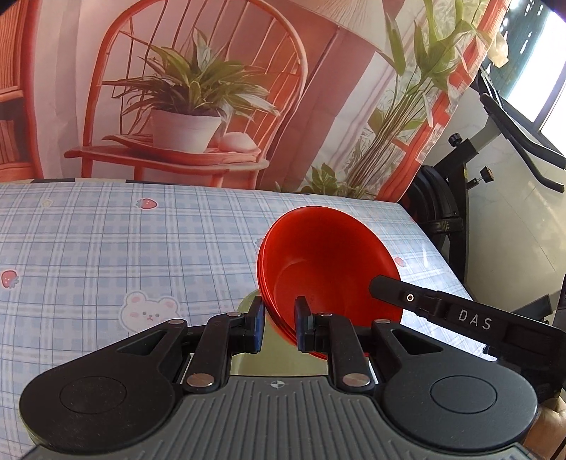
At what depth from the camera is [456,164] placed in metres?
0.703

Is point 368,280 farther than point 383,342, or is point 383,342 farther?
point 368,280

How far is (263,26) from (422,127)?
20.01 inches

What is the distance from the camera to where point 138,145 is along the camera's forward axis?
431 mm

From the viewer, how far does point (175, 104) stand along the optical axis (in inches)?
15.43

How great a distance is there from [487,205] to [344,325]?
111.1 centimetres

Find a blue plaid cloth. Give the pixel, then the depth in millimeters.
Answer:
(106, 255), 250 millimeters

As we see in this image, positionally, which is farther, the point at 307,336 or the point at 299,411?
the point at 307,336

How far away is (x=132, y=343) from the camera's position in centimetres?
7.2

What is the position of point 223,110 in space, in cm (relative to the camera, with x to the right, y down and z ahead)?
(-10.0, -23.2, 44.0)

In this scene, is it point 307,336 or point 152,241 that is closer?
point 307,336

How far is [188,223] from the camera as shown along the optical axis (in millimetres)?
331

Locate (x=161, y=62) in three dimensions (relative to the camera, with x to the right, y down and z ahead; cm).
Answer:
(-18.5, -27.9, 32.4)

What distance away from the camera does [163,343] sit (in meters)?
0.074

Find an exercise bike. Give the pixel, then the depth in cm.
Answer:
[458,158], 69.1 cm

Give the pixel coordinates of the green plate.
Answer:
[248, 304]

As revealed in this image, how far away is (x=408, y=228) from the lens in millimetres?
552

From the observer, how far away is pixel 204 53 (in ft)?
1.112

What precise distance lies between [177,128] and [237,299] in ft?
1.099

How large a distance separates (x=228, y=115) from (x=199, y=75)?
101mm
